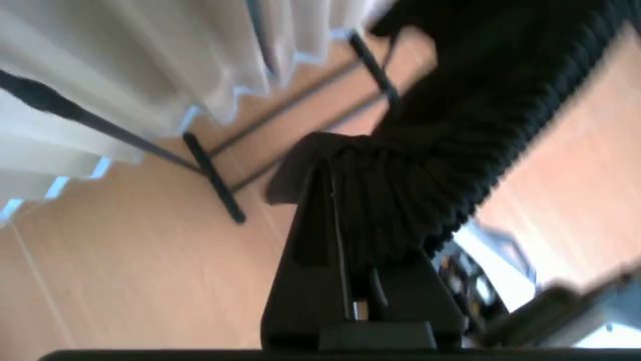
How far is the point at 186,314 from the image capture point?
3.973 feet

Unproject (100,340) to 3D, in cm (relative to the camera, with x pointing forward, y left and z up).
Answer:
(119.9, 80.1, -59.7)

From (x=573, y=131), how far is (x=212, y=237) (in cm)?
147.9

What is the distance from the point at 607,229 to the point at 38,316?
2.187m

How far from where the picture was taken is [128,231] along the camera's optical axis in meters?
1.247

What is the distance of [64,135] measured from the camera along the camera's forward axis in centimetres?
92.0

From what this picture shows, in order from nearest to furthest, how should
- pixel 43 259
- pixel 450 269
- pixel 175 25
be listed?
pixel 175 25 → pixel 450 269 → pixel 43 259

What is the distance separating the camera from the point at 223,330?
120.6 cm

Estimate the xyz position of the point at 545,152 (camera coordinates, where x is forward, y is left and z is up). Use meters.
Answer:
(1.300, -0.902, 0.101)

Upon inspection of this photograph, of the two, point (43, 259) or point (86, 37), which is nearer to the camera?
point (86, 37)

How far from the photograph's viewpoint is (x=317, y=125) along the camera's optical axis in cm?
128.8

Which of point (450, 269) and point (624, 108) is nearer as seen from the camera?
point (450, 269)

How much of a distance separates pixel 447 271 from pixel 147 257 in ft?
3.528

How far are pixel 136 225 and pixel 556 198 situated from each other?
1629 millimetres

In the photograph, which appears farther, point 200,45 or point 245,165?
point 245,165

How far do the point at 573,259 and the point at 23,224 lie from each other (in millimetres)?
2122

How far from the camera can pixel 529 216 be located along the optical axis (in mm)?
1272

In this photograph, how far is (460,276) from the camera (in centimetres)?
107.6

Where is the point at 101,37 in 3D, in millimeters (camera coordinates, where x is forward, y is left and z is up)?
(695, 459, 298)

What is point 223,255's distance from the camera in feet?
4.054

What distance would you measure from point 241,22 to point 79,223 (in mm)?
1009

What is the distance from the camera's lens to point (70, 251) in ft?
4.064

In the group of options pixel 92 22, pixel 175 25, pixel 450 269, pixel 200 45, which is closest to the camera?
pixel 92 22
